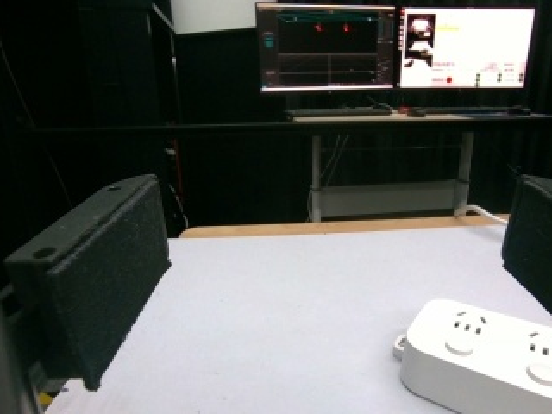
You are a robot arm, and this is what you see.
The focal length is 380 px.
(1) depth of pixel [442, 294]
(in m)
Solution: 0.33 m
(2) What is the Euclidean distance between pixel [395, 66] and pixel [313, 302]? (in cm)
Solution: 171 cm
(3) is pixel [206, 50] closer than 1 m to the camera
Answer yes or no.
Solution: no
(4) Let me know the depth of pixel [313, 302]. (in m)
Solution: 0.33 m
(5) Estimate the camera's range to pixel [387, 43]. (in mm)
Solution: 1728 mm
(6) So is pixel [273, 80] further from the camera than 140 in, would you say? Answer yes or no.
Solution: no
